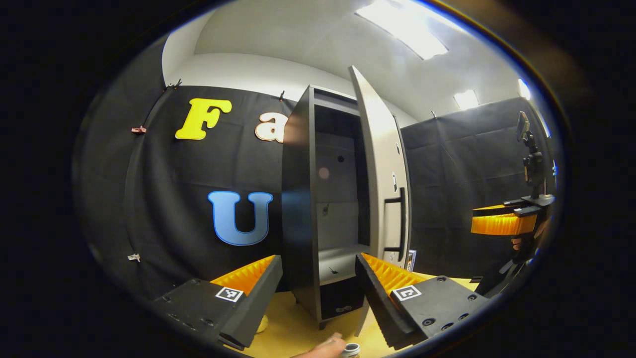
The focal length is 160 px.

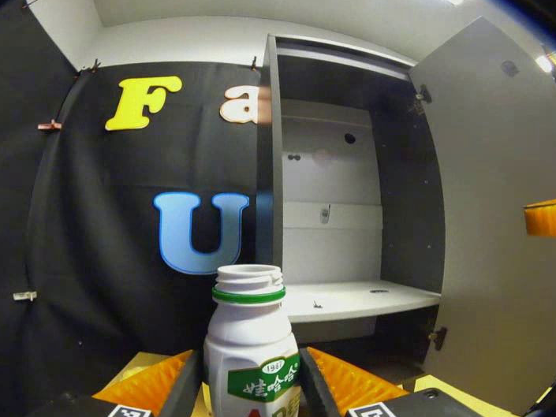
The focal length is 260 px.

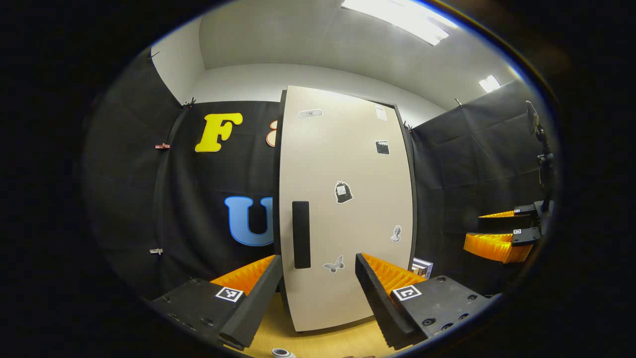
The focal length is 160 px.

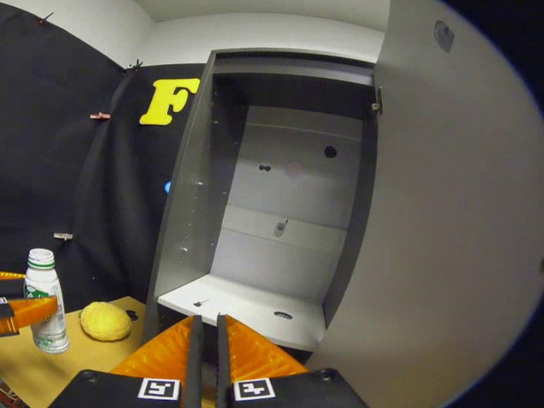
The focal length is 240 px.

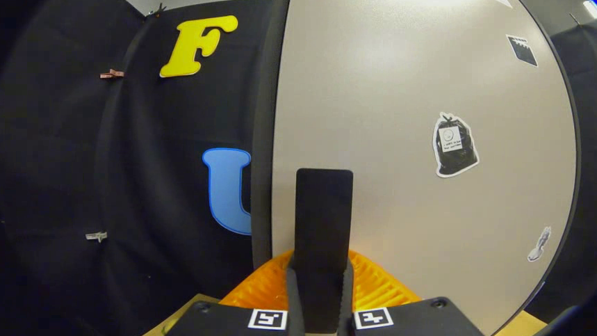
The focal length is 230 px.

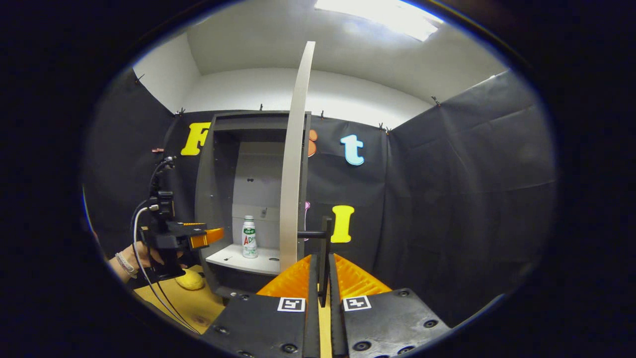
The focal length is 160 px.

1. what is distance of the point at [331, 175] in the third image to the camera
0.36 m or so.
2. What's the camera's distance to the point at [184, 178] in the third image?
Looks like 0.68 m.
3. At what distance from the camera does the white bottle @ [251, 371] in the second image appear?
Close to 0.09 m.
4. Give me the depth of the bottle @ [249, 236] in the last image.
I'd say 0.52 m.
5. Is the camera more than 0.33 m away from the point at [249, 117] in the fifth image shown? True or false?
true
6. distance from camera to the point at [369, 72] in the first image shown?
Somewhere near 1.48 m.
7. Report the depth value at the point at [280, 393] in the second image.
0.09 m, roughly.
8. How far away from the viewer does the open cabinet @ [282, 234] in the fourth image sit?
Around 0.63 m.
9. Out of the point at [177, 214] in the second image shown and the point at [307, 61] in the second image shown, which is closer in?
That would be the point at [307, 61] in the second image shown.
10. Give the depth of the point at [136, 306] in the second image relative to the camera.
About 0.67 m.
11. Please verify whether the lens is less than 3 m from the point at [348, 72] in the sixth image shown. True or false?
true
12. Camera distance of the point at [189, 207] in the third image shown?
0.66 m.
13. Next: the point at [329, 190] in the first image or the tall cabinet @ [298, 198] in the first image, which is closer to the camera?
It looks like the tall cabinet @ [298, 198] in the first image is nearer.
